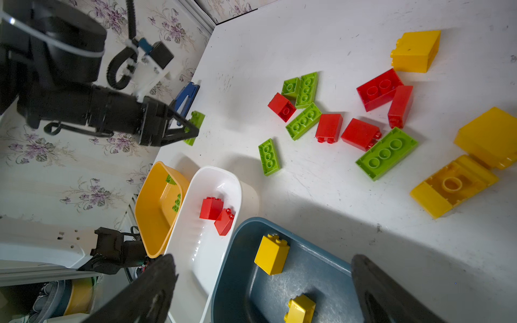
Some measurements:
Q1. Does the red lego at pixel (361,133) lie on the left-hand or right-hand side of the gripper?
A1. I'd say right.

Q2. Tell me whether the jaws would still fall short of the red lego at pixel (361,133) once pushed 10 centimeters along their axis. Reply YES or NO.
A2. YES

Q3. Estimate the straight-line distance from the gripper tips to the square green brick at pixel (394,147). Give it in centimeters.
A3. The fingertips are 22.4 centimeters from the square green brick at pixel (394,147).

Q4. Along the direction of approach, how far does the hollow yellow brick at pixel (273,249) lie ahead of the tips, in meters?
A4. 0.114 meters along the approach axis.

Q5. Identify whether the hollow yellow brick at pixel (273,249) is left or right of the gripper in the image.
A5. Right, no doubt.

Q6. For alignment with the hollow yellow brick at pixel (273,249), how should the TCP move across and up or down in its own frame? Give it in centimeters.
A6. The alignment correction needed for the hollow yellow brick at pixel (273,249) in gripper coordinates is 2.0 centimeters right and 13.5 centimeters down.

